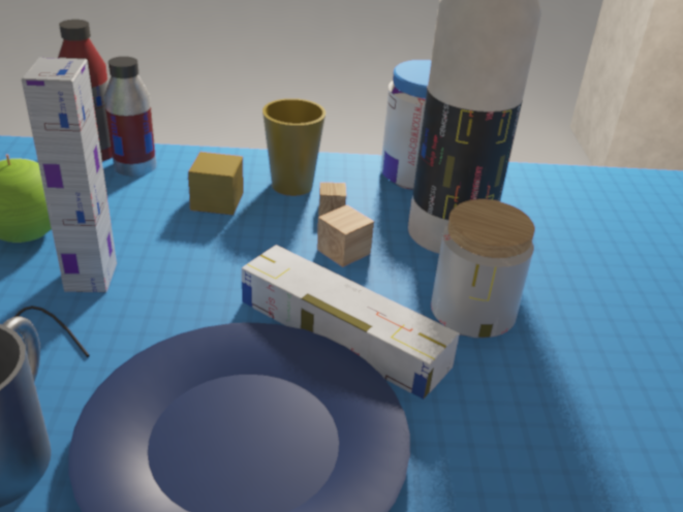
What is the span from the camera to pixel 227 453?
0.510 meters

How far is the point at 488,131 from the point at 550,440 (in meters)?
0.274

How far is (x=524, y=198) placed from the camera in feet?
2.744

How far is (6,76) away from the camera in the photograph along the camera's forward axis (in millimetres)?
2576

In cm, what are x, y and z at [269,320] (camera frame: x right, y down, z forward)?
(-6.2, 5.6, 63.6)

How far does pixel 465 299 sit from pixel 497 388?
7.6 centimetres

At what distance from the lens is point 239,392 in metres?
0.558

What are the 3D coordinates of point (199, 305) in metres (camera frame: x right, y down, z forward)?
(-0.124, 0.043, 0.647)

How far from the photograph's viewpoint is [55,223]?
60.9 centimetres

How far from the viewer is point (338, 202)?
0.767 m

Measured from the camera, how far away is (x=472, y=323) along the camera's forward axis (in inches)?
24.30

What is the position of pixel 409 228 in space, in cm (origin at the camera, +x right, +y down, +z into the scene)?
(7.1, -2.8, 76.1)

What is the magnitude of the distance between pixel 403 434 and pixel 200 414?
0.148m

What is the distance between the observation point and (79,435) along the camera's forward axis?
50.2 cm

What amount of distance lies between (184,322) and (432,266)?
0.244 meters

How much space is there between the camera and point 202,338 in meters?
0.592

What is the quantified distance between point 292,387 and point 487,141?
282 mm
